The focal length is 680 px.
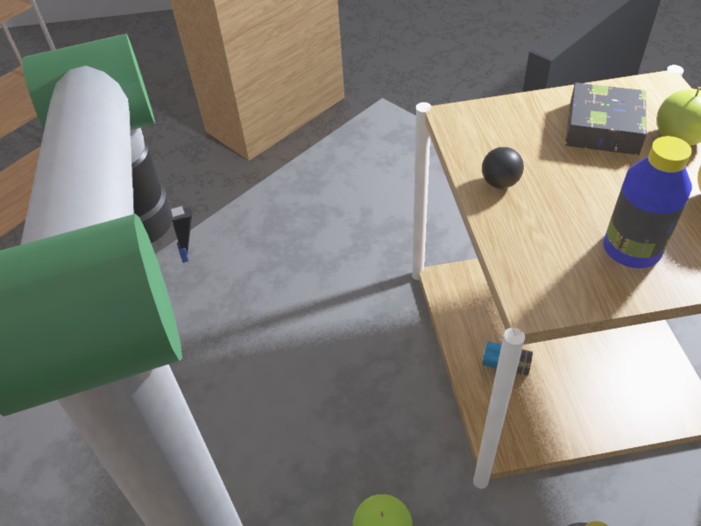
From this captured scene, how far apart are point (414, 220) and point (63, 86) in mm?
522

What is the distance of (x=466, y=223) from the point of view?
69.1cm

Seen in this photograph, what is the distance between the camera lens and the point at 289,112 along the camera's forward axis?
7.823ft

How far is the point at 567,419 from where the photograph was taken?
2.814 feet

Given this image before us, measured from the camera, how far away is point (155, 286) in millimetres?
343

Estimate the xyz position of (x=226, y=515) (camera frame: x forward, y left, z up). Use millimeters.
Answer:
(517, 95, -193)

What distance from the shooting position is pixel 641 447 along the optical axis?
0.83 metres

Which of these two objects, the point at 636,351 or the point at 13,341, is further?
the point at 636,351

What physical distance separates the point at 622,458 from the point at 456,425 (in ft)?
0.68

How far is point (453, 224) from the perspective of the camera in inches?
43.68

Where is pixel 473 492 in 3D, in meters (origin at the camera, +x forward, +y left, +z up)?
(0.822, -0.149, -0.278)

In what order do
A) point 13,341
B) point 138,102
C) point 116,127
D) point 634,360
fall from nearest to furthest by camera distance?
point 13,341 → point 116,127 → point 138,102 → point 634,360

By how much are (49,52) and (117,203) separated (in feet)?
0.83

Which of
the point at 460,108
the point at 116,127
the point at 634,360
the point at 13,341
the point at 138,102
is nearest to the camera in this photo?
the point at 13,341

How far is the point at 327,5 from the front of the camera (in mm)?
2248

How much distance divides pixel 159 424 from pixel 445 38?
266.1cm

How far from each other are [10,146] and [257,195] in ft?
5.67

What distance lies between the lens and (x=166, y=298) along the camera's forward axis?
0.38m

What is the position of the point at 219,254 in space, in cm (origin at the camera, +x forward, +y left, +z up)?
(109.5, 21.2, 1.3)

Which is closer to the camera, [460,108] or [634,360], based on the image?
[460,108]

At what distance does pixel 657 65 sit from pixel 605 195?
2224mm

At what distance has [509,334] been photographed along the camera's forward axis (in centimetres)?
59.1
